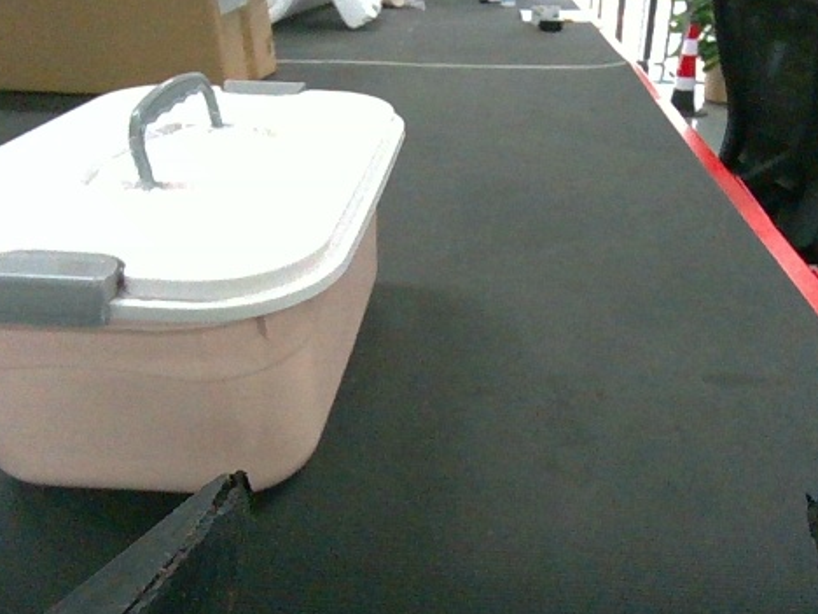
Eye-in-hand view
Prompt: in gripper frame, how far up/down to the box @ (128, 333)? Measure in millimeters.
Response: down by 87 mm

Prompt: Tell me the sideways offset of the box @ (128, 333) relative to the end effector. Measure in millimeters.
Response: left by 164 mm

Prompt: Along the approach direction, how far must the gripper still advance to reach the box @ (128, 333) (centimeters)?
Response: 19.7 cm

